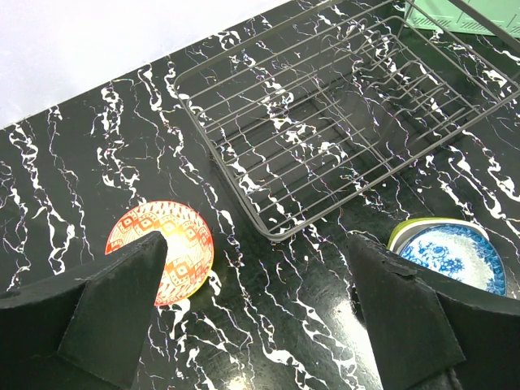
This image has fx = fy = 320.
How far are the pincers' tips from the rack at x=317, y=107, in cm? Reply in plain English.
Distance is 40.8 centimetres.
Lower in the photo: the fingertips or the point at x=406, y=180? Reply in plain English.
In the photo, the fingertips appear lower than the point at x=406, y=180.
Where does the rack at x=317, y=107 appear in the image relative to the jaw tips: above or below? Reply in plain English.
The rack at x=317, y=107 appears above the jaw tips in the image.
